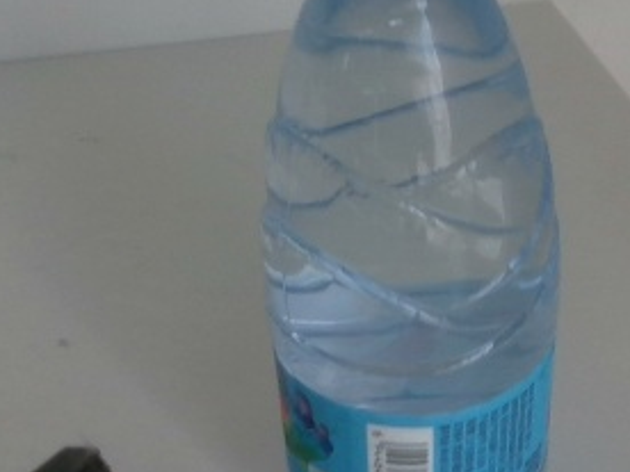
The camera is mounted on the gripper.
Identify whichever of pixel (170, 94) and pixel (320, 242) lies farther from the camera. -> Pixel (170, 94)
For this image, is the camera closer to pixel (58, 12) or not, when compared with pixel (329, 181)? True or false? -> False
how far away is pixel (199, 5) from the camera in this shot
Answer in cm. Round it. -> About 53 cm
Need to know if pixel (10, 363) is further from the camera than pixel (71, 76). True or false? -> False
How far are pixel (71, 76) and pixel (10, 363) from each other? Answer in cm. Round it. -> About 20 cm
